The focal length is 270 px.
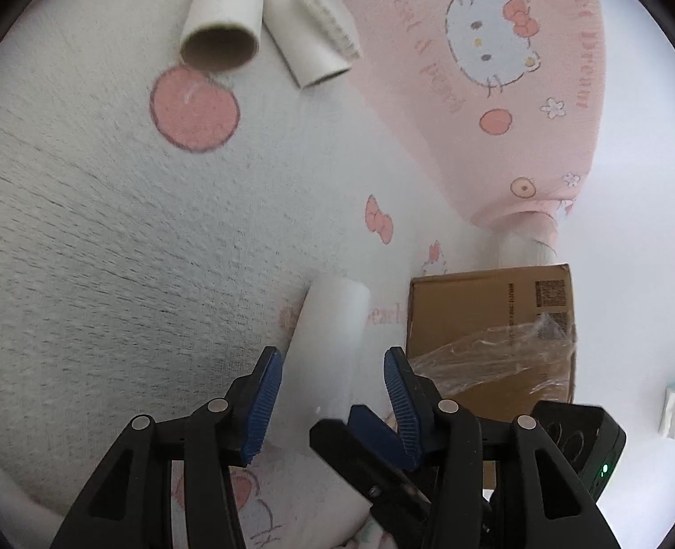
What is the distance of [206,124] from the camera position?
0.384 feet

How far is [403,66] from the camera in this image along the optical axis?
0.276 meters

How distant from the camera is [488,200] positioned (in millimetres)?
495

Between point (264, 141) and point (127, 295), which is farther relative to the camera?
point (264, 141)

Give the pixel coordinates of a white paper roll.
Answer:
(332, 339)

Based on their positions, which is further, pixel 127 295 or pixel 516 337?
pixel 516 337

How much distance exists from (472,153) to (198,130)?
491 mm

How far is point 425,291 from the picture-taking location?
31.5 centimetres

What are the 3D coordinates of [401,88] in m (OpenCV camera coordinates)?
(0.086, -0.256, 0.307)

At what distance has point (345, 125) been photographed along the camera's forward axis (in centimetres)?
22.5

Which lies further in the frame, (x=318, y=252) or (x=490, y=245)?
(x=490, y=245)

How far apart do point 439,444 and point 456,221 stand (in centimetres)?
54.2

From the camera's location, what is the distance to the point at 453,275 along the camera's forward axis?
0.986 ft

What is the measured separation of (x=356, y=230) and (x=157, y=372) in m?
0.183

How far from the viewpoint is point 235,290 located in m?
0.134

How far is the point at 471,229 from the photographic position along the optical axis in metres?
0.532

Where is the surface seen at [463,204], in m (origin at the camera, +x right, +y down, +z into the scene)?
(0.259, -0.147, 0.514)
